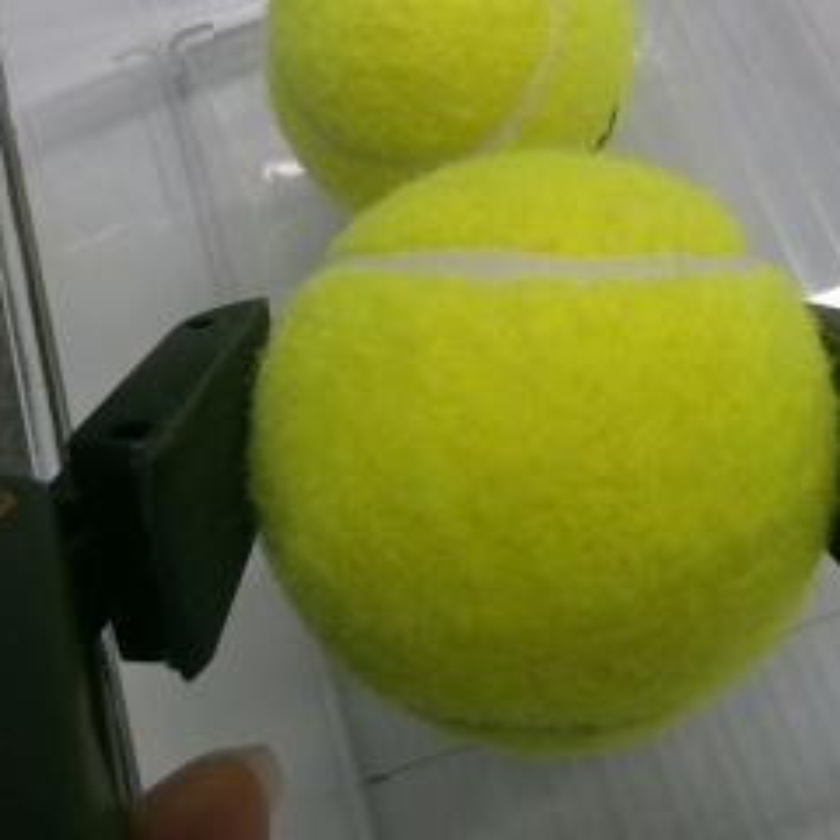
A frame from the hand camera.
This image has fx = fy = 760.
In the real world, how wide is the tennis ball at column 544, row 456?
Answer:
Maybe 68 mm.
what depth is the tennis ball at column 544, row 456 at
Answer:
73 mm.
